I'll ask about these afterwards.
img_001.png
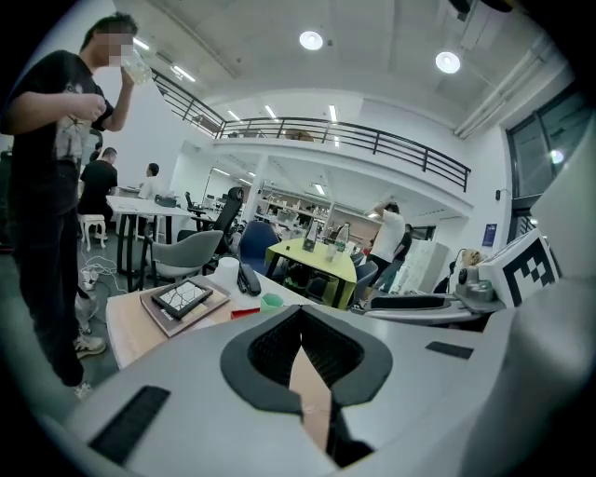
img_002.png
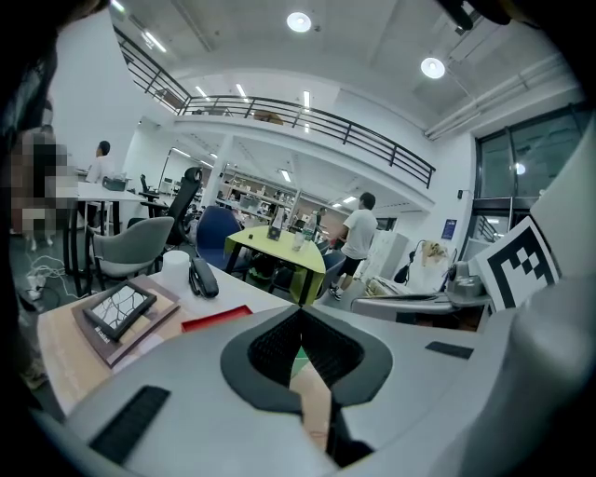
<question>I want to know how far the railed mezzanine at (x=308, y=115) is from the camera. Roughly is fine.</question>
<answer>2.8 m</answer>
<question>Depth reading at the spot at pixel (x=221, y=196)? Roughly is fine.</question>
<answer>3.4 m</answer>
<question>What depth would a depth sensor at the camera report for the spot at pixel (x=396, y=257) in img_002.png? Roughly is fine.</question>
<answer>3.5 m</answer>
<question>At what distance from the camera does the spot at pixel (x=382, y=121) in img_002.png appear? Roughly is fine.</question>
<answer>2.8 m</answer>
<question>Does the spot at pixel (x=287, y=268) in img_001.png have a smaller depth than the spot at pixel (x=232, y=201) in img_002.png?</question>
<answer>yes</answer>
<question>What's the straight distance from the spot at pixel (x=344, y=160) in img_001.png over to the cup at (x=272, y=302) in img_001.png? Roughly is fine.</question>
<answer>3.3 m</answer>
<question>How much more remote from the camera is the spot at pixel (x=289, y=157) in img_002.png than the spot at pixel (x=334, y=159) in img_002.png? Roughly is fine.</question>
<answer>0.8 m</answer>
